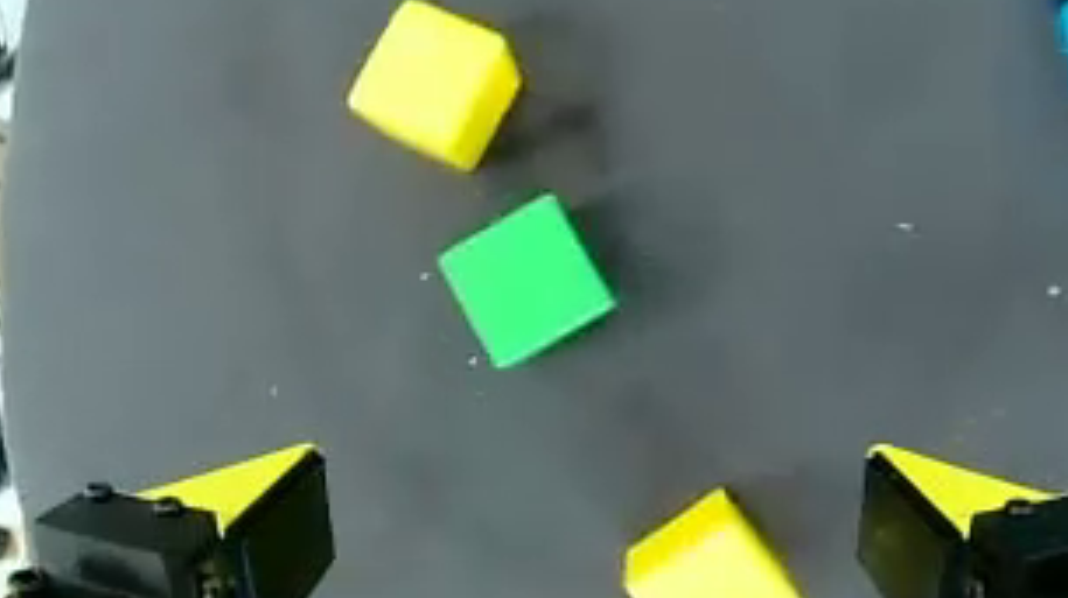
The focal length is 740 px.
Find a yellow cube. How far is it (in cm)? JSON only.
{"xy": [439, 82], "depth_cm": 17.1}
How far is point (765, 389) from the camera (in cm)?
18.5
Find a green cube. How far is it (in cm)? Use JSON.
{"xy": [523, 278], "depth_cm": 16.3}
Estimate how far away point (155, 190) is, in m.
0.202
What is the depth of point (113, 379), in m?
0.192
